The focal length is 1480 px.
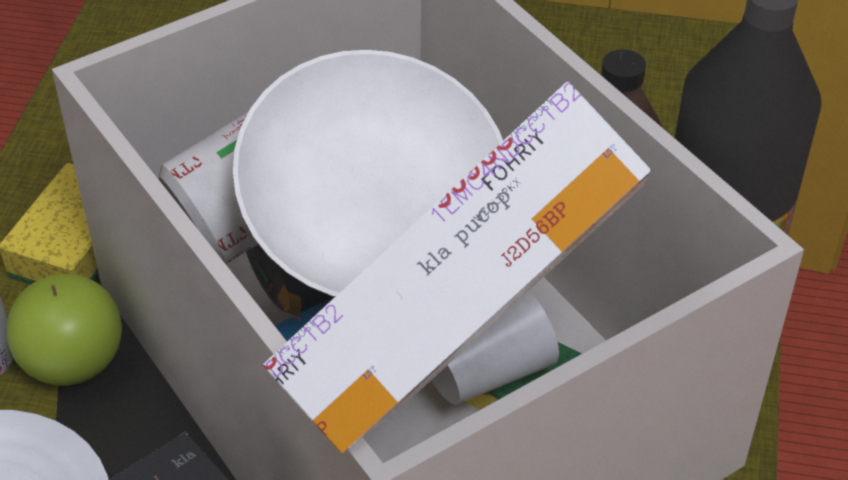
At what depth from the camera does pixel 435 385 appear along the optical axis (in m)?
1.032

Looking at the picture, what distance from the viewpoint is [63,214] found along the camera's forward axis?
3.779 ft

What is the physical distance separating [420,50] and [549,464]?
42.7 centimetres

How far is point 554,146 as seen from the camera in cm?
72.2

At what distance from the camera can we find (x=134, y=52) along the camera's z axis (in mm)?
1006

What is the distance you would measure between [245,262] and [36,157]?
223 millimetres

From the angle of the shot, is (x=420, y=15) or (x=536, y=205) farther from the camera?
(x=420, y=15)

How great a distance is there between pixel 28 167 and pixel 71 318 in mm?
251

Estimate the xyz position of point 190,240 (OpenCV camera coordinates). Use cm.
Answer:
(-13.8, 0.0, 88.0)

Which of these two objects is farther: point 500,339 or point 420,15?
point 420,15

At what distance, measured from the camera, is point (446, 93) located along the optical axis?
984 millimetres

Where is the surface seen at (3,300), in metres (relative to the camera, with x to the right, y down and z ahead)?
(-0.323, 0.046, 1.139)

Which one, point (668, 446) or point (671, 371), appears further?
point (668, 446)

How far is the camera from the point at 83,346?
1.037 meters

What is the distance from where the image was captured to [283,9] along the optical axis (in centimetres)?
106.0

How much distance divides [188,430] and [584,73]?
0.375 m

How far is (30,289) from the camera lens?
105.4 centimetres
